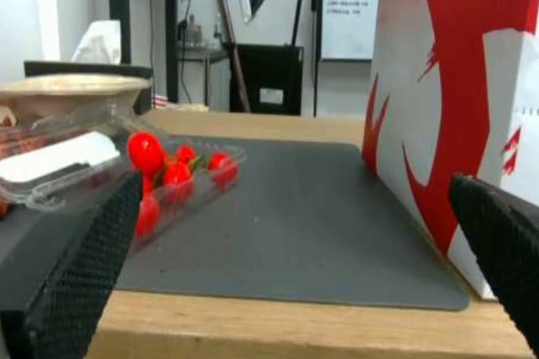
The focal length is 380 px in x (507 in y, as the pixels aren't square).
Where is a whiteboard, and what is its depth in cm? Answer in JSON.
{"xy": [350, 11], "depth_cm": 249.2}
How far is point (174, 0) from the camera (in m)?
1.41
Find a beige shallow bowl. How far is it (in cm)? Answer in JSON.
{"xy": [45, 95], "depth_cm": 46.5}
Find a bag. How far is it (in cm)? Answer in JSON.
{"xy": [500, 74], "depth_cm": 22.6}
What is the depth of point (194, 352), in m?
0.21
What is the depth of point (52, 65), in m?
0.73
